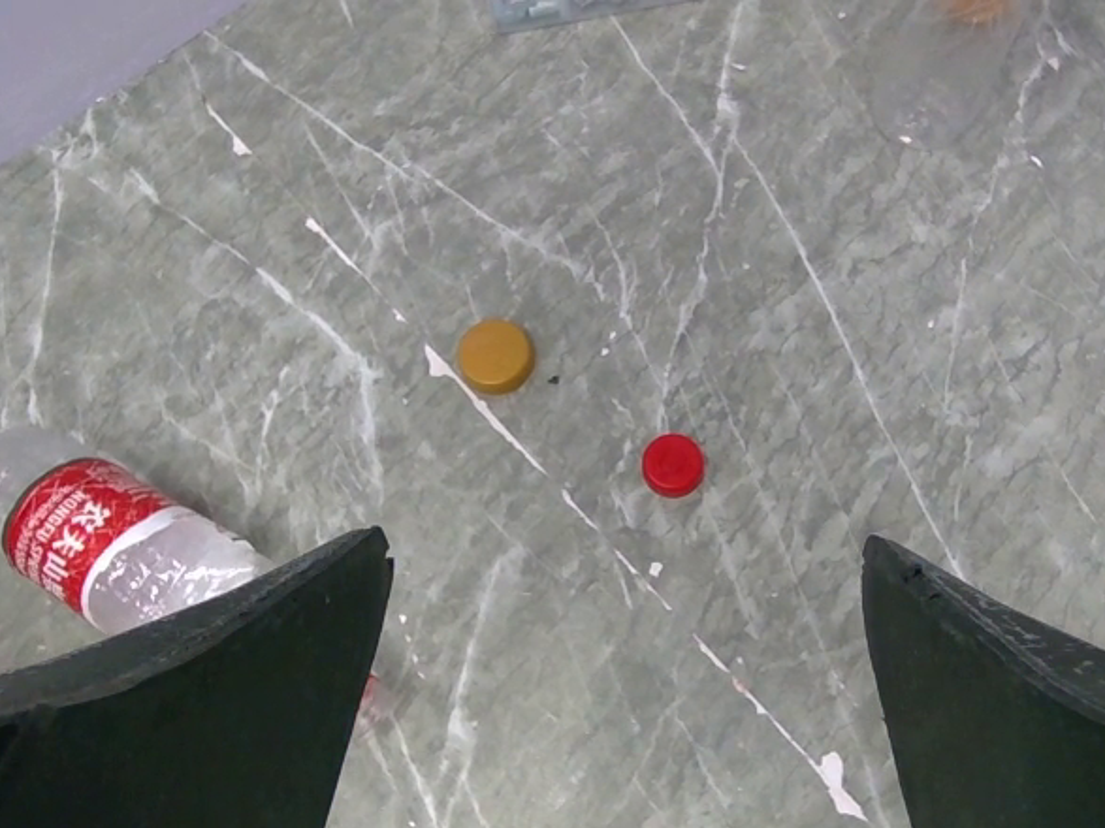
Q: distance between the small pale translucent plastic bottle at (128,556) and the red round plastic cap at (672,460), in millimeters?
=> Approximately 253 millimeters.
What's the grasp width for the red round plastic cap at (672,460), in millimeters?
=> Approximately 32 millimeters.
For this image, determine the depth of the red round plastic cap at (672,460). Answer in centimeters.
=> Approximately 41.5 centimeters.
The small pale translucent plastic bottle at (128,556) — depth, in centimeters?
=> Approximately 35.7 centimeters.
